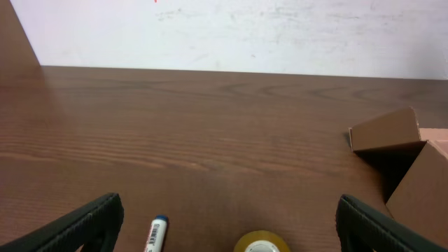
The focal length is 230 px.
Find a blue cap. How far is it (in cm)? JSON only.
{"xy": [161, 217], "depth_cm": 24.0}
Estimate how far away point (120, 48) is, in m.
0.562
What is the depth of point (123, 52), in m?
0.568
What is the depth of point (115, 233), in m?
0.097
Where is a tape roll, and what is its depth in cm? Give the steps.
Position in the image: (262, 241)
Opposite edges: (238, 241), (283, 241)
Size in the image = 283 - 238 = 45 px
Actual size ≈ 4.3 cm
Depth = focal length × actual size / size in the image = 230 × 4.3 / 45 = 22.0 cm
